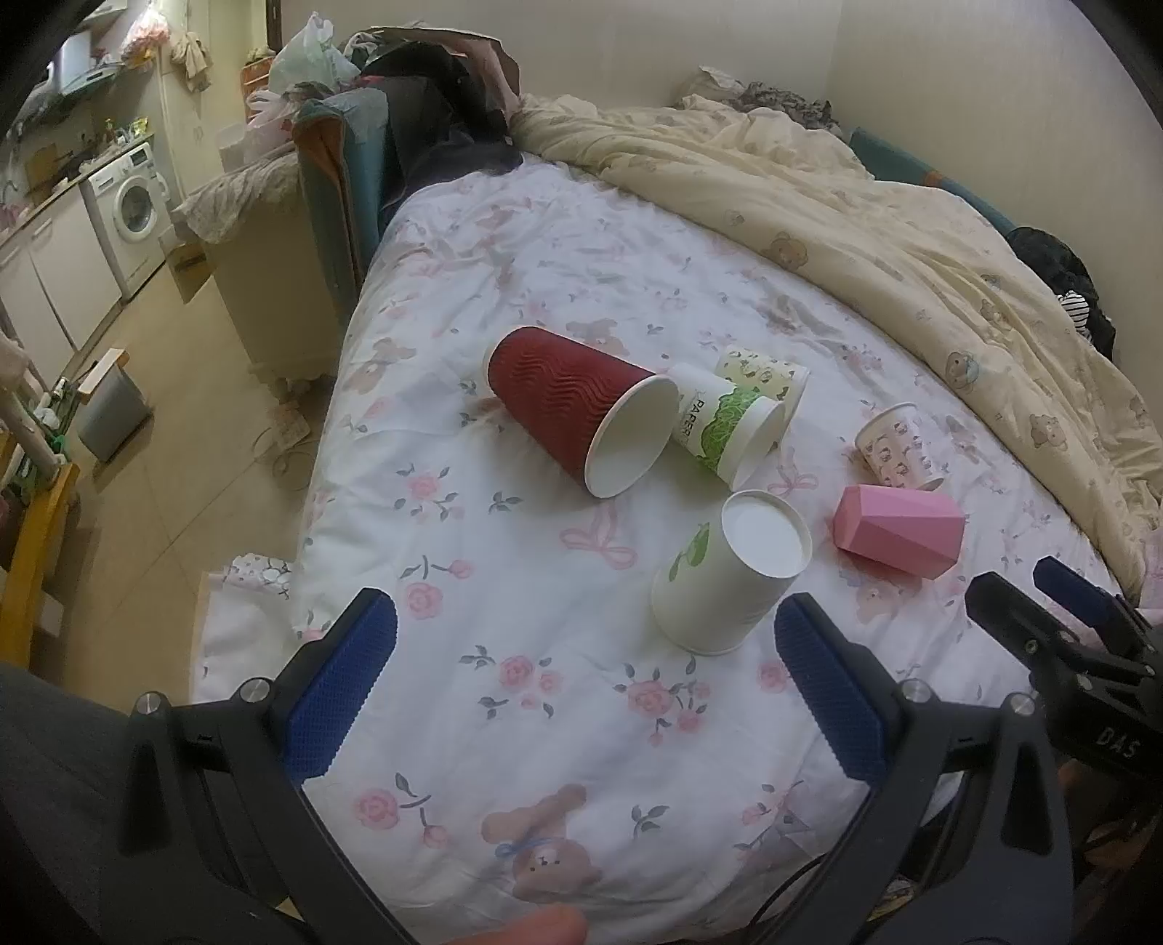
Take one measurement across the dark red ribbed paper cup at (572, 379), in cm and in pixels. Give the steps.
Actual size ≈ 13.6 cm
Opposite edges: (521, 327), (654, 461)
Apparent size = √((654 - 521)² + (461 - 327)²) = 189 px
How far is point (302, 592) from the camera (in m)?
0.21
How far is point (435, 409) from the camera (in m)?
0.32
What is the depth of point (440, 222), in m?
0.50
